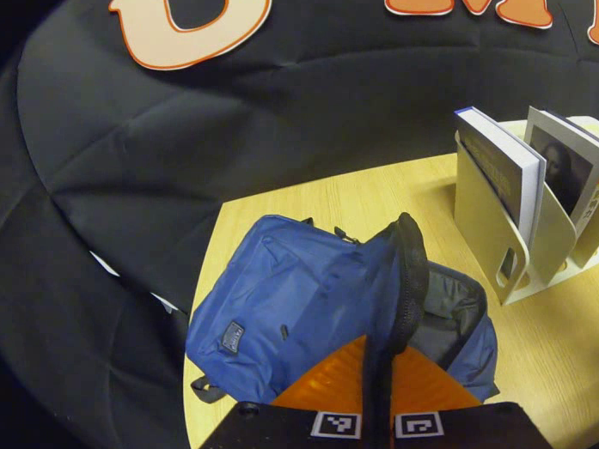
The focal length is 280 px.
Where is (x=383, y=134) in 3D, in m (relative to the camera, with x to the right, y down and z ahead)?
(0.173, -0.223, 0.542)

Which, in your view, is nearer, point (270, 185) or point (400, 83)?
point (400, 83)

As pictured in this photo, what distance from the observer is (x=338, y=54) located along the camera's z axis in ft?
1.246

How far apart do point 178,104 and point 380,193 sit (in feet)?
1.551

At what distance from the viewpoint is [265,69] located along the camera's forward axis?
1.322 feet

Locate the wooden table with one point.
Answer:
[593,336]

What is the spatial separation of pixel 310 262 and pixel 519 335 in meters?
0.329

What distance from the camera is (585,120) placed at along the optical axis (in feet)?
0.955

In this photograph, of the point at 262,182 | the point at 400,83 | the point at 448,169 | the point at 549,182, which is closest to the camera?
the point at 549,182

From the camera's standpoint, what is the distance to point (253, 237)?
44.9cm

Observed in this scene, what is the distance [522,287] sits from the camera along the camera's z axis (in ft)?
0.994

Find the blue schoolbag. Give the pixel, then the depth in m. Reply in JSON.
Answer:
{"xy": [301, 302], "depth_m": 0.360}

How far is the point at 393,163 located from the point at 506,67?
382 mm

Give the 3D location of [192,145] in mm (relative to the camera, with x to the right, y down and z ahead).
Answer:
(-235, -184, 534)

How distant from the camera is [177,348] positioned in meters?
0.712

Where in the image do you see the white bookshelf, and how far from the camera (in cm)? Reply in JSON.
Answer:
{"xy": [551, 243], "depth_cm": 26.5}

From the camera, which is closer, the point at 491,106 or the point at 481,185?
the point at 481,185

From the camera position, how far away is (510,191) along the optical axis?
0.233 metres

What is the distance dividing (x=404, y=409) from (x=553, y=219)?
0.368 metres

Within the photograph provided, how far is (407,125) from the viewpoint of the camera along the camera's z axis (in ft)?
1.703
